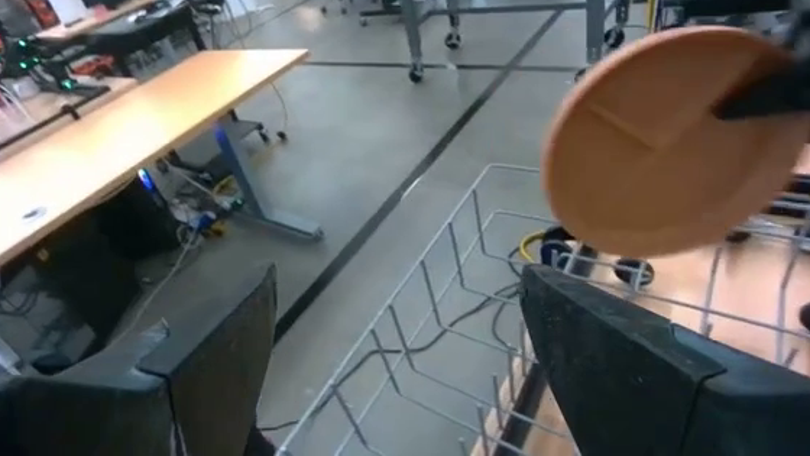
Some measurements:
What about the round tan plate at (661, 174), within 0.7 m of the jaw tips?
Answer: Yes.
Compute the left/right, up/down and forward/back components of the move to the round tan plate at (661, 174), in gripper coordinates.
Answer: Right by 0.235 m, down by 0.054 m, forward by 0.267 m.
